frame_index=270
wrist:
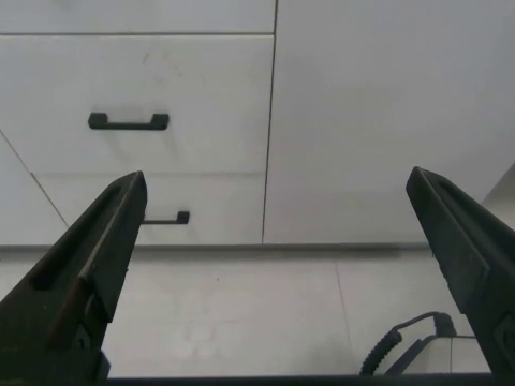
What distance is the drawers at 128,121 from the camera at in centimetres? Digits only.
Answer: 45.8
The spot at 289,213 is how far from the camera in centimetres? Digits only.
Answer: 62.5
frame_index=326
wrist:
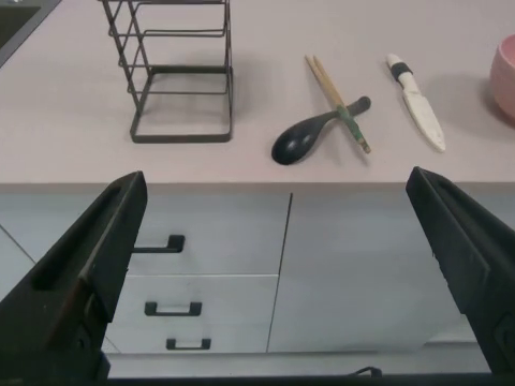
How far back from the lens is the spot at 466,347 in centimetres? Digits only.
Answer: 101.5
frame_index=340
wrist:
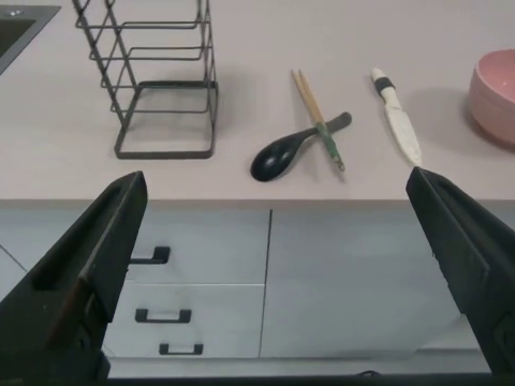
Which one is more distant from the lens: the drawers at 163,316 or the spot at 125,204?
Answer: drawers at 163,316
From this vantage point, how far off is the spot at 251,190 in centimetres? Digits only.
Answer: 36.6
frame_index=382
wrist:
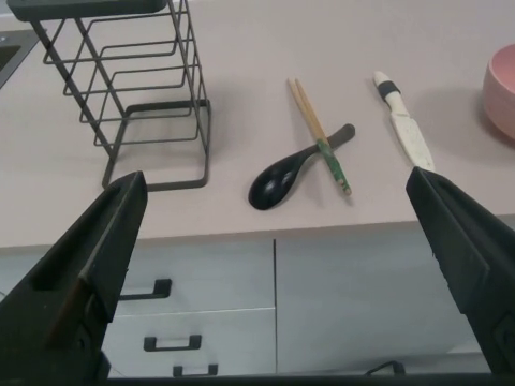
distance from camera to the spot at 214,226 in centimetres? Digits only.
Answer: 33.4
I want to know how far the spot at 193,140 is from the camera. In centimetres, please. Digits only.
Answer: 40.9
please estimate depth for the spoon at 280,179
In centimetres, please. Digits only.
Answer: 34.3
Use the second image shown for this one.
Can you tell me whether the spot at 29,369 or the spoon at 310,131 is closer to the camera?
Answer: spot at 29,369
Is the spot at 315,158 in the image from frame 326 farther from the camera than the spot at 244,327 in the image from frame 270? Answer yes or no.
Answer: No
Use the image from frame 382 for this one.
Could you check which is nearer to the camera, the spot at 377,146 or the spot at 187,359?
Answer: spot at 377,146
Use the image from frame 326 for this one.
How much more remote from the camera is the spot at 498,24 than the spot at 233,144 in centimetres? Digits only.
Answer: 29.2
